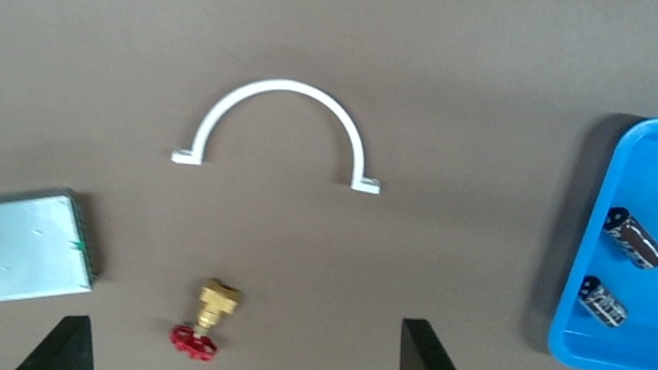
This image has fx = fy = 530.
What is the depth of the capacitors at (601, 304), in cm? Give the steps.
Physical size: about 5.4 cm
Edge pixels: (582, 283), (621, 324)
Size in pixels = sqrt((621 - 582)^2 + (324 - 283)^2) = 57 px
Distance from the camera = focal length * physical size / size in pixels = 530 * 5.4 / 57 = 50.2 cm
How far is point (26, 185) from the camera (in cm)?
52.6
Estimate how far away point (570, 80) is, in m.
0.498
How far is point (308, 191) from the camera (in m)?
0.524
